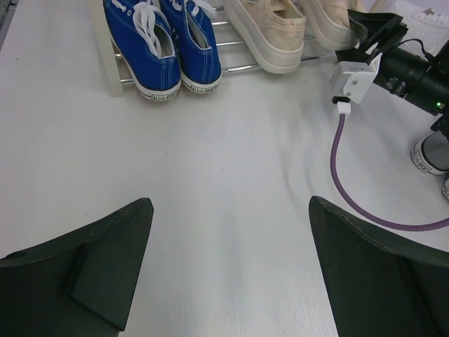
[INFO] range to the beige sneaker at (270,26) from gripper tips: 0.380 meters.
